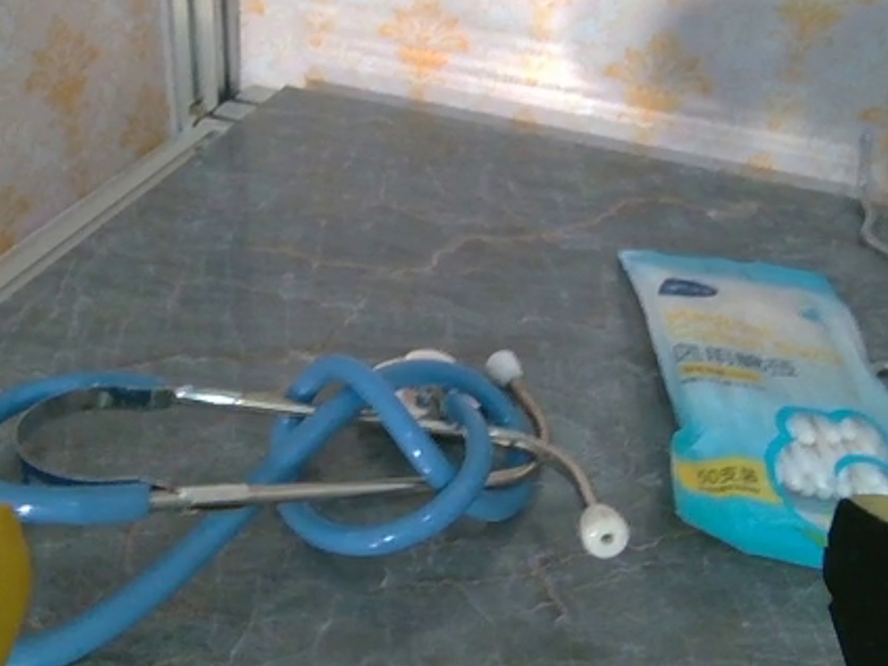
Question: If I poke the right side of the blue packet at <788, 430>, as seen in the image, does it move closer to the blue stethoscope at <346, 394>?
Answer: Yes

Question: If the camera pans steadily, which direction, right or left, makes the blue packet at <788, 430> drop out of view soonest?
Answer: Left

